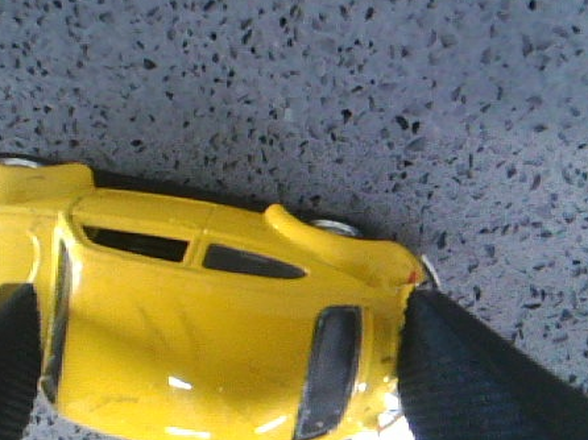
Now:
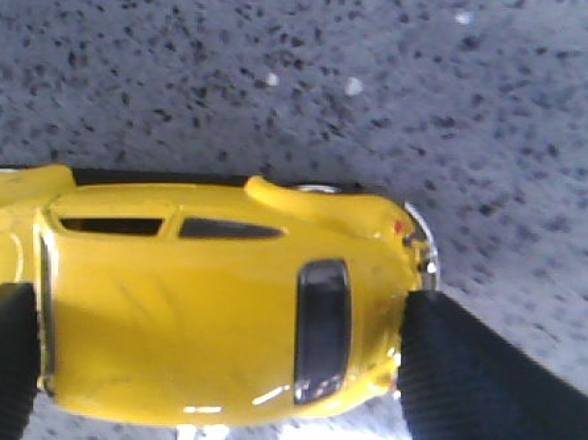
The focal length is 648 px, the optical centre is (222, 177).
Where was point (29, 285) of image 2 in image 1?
moved
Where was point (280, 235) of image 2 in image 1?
moved
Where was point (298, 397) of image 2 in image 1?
moved
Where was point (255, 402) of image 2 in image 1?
moved
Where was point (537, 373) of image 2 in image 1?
on the gripper
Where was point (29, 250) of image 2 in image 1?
moved
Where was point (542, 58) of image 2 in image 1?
out of view
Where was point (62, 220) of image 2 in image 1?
moved
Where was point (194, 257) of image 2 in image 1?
moved
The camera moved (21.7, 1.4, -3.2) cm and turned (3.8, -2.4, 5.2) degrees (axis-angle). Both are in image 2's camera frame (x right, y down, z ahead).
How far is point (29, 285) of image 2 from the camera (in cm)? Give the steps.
Match in image 1: it moved, so can't triangulate
Depth ≈ 11.2 cm
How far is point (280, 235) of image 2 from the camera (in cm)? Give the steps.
Match in image 1: it moved, so can't triangulate
Depth ≈ 11.5 cm
